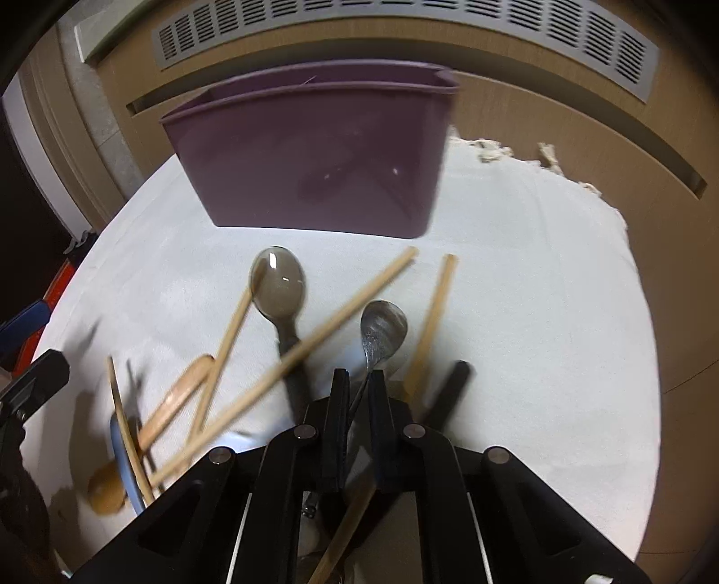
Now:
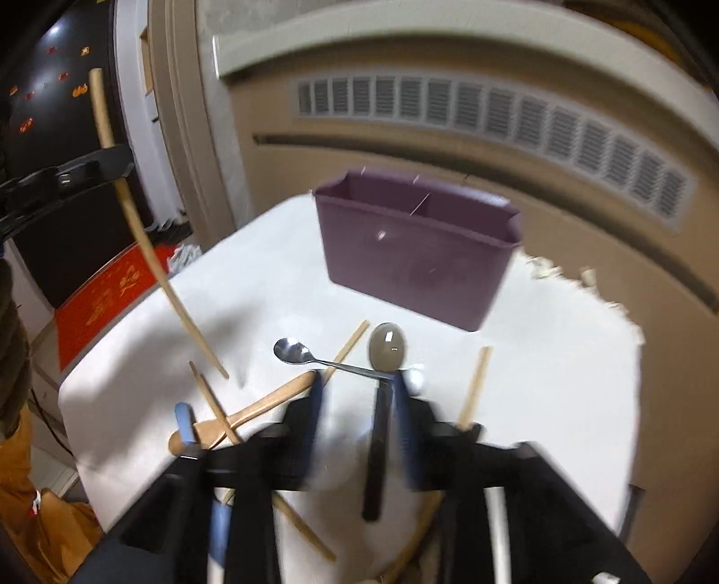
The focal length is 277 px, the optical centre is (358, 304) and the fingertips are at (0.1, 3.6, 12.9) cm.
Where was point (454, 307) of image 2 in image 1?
[384, 210]
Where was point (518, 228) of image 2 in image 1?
[449, 79]
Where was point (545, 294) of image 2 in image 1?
[503, 179]
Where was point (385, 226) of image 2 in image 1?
[259, 113]
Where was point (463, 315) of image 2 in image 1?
[399, 218]
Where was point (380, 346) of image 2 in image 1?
[268, 283]
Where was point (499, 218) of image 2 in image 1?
[419, 73]
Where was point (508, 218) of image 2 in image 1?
[433, 72]
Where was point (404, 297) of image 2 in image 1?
[313, 214]
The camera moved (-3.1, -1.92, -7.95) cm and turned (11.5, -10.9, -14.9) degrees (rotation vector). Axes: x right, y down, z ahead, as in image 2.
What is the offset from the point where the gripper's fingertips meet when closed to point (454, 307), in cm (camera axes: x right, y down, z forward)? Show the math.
In image 1: (384, 210)
Lens distortion: too large to triangulate
Depth by eye ~ 24.5 cm
Right of the camera ~ 8.8 cm
Down from the camera ~ 0.3 cm
Offset = (right, down, depth) - fingertips = (8.8, 0.3, 24.5) - (0.1, 3.6, 12.9) = (8.7, -3.3, 11.6) cm
Is that point where the fingertips would close? no
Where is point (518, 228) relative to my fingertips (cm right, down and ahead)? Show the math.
In image 1: (449, 79)
Lens distortion: too large to triangulate
Depth by eye ~ 19.7 cm
Right of the camera ~ 13.3 cm
Down from the camera ~ -6.3 cm
Offset = (right, down, depth) - fingertips = (13.3, -6.3, 19.7) - (0.1, 3.6, 12.9) = (13.2, -9.9, 6.8) cm
Is that point where the fingertips would close? no
